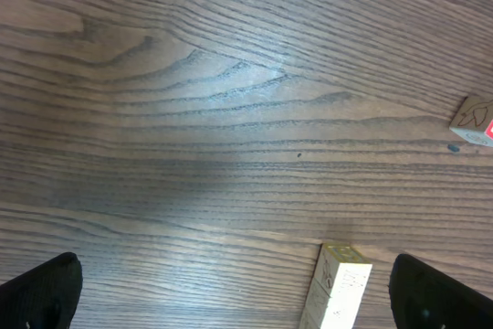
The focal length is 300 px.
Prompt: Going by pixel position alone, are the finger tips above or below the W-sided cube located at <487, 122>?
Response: below

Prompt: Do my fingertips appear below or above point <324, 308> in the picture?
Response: above

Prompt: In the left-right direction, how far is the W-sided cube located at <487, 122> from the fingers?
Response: 19.1 cm right

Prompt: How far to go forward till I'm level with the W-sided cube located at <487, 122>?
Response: 14.1 cm

